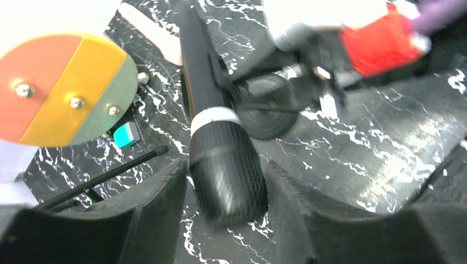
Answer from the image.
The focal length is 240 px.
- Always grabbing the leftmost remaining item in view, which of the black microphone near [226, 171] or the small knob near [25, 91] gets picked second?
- The black microphone.
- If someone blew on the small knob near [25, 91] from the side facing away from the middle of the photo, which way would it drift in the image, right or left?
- Right.
